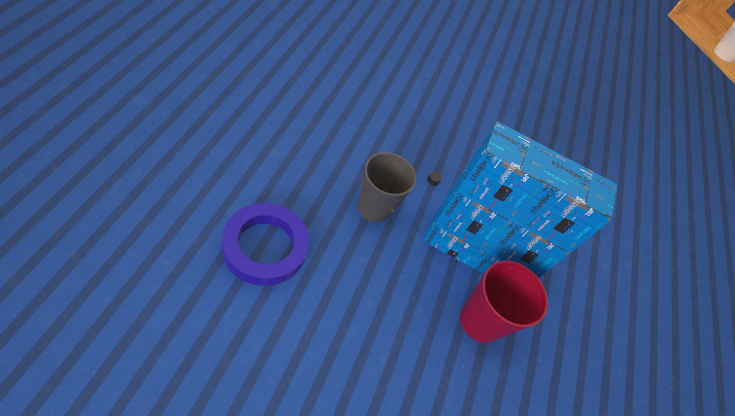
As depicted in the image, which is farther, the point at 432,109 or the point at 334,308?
the point at 432,109

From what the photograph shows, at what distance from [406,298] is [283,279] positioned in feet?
0.574

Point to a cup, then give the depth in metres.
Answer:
(386,179), 0.758 metres

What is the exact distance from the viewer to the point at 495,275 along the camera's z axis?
2.211ft

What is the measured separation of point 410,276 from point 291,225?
188 mm

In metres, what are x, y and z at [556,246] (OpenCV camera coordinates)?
(0.250, 0.051, 0.648)

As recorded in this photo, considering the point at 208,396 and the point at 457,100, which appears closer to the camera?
the point at 208,396

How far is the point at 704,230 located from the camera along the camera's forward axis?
36.94 inches

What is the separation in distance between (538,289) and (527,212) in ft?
0.349

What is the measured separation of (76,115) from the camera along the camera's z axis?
2.402 feet

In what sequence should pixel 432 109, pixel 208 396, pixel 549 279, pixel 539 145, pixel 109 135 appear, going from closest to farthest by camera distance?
1. pixel 208 396
2. pixel 539 145
3. pixel 109 135
4. pixel 549 279
5. pixel 432 109

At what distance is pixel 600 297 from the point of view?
0.791m

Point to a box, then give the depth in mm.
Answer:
(519, 205), 623 mm

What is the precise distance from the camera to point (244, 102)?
32.49 inches

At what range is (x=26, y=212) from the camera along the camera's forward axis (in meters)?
0.637

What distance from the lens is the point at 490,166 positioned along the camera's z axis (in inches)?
23.52

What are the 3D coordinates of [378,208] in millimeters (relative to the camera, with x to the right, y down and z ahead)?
(16, 1, 720)

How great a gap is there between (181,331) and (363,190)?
0.994 ft

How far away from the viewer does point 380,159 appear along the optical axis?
72.5cm
